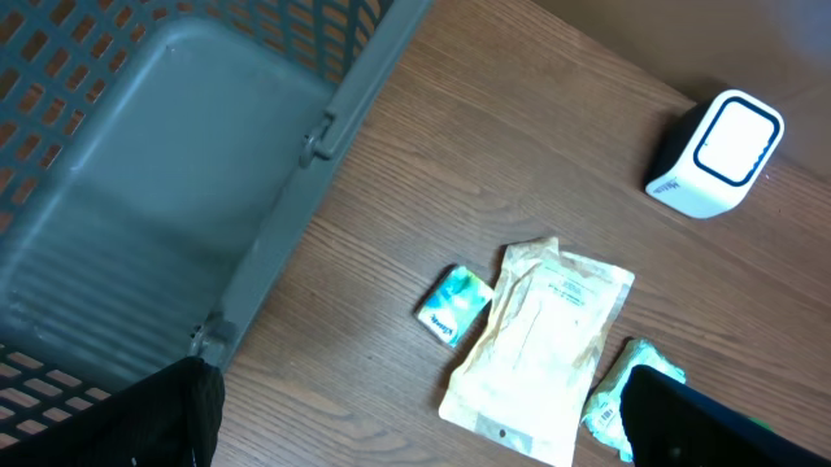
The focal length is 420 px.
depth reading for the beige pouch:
17.2 inches
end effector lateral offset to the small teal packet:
Right by 1.8 inches
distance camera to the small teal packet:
17.3 inches
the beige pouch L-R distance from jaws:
Right by 4.3 inches
